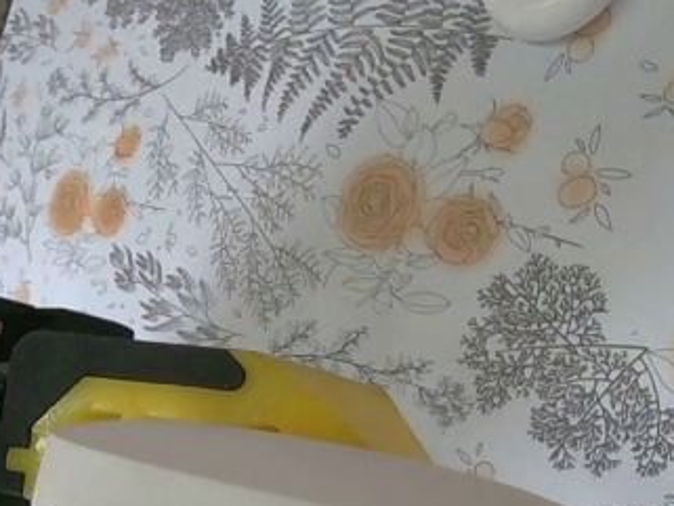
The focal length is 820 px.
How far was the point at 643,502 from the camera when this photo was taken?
26.4cm

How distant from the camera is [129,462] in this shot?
6.8 cm

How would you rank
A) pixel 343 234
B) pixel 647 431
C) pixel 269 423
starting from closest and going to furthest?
pixel 269 423 → pixel 647 431 → pixel 343 234

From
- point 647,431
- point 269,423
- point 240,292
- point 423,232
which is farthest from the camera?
point 240,292

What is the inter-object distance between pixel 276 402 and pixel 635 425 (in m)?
0.193

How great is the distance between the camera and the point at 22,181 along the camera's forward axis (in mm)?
512

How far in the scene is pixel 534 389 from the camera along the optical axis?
292mm

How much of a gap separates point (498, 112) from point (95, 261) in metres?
0.237

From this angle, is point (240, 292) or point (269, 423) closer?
point (269, 423)

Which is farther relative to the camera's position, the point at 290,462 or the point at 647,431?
the point at 647,431

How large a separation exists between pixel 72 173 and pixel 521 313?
29.3 cm

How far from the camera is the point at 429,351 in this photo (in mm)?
319

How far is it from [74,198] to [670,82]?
12.55 inches

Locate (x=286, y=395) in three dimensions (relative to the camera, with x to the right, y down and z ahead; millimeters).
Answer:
(-7, 19, 111)

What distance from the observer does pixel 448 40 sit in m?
0.347

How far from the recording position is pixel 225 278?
0.389 metres

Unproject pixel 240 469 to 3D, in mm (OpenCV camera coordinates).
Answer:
(-9, 19, 72)

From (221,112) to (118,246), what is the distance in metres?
0.093

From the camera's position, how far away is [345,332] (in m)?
0.343

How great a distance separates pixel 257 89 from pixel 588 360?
0.675ft

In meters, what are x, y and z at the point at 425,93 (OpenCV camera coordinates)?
(0.034, -0.063, 0.348)

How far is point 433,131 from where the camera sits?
1.120ft

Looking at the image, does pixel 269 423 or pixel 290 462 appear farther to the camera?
pixel 269 423
